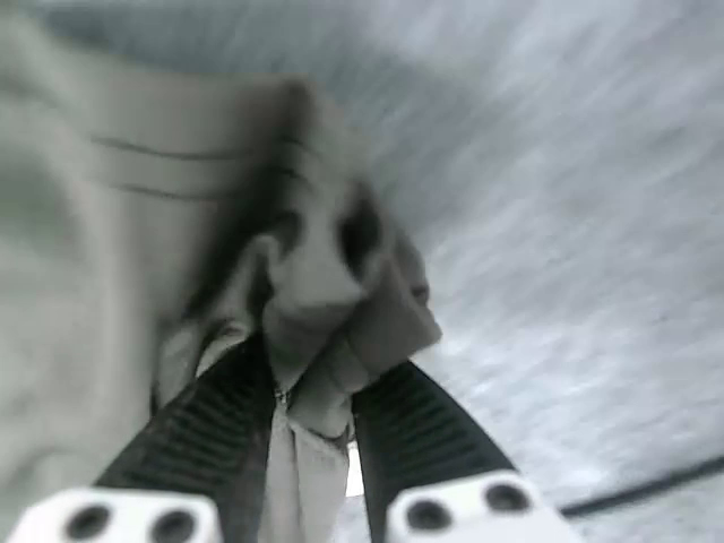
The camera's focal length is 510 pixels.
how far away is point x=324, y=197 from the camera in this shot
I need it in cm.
11.1
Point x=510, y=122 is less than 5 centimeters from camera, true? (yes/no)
No
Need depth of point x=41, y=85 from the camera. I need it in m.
0.106
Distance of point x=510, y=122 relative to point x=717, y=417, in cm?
10.1
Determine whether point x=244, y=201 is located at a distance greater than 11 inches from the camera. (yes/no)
No
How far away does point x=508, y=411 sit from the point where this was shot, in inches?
5.6
